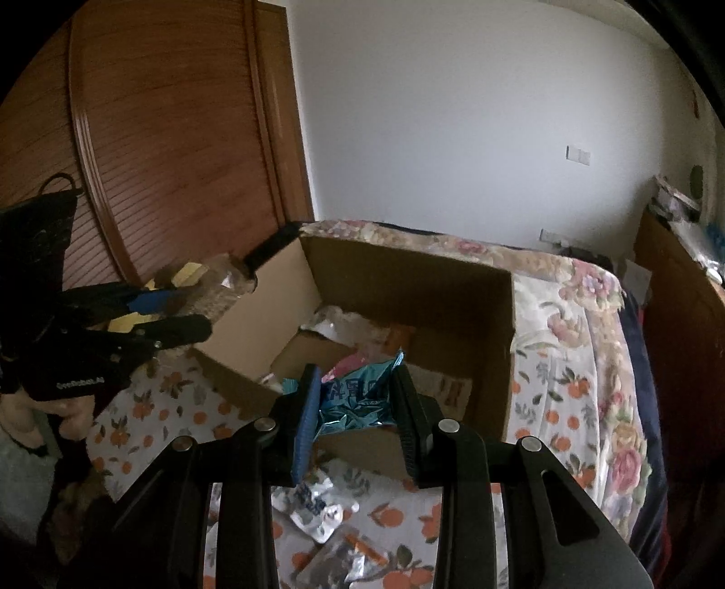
farther of pixel (x=449, y=75) and pixel (x=495, y=374): Pixel (x=449, y=75)
distance from camera to pixel (x=534, y=158): 1.30 meters
pixel (x=296, y=195) to pixel (x=549, y=422) dist: 2.11 meters
distance pixel (x=449, y=75) to pixel (x=534, y=158): 0.74 meters
lens-to-pixel (x=503, y=121) distance: 1.26 meters
pixel (x=549, y=422) distance to camera: 0.26 meters
depth reading for pixel (x=296, y=195): 2.01 meters
measured depth of pixel (x=468, y=210): 1.75 meters
